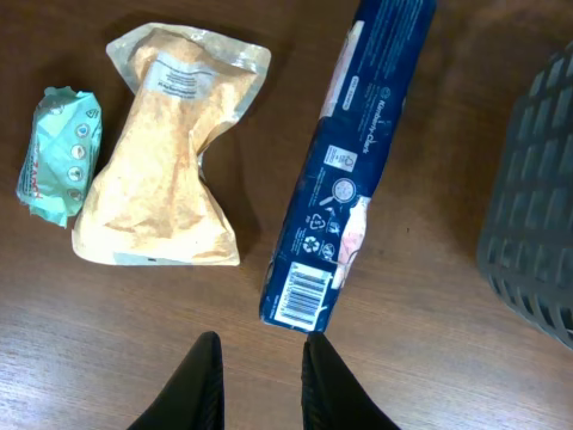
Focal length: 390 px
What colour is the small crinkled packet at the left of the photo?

The small packet is teal green.

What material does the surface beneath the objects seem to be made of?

Wood

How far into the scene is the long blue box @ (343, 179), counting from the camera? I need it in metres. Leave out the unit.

0.283

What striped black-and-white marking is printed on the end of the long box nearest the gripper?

Barcode

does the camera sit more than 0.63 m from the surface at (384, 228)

no

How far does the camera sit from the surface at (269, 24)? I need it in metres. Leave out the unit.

0.355

